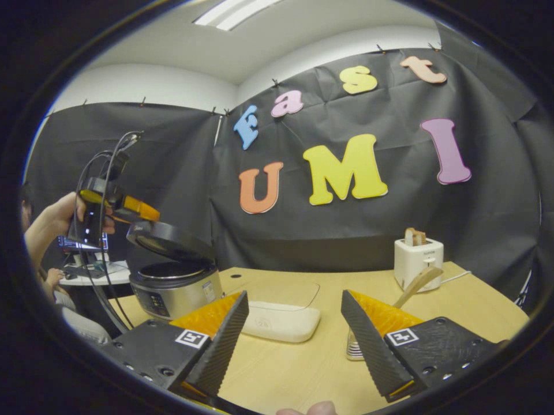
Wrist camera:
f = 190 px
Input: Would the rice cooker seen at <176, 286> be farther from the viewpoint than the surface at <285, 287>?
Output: no
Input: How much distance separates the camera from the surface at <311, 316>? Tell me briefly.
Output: 349 mm.
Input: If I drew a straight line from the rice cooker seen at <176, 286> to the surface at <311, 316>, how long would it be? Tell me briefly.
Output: roughly 316 mm
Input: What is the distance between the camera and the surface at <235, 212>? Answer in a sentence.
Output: Its depth is about 1194 mm.
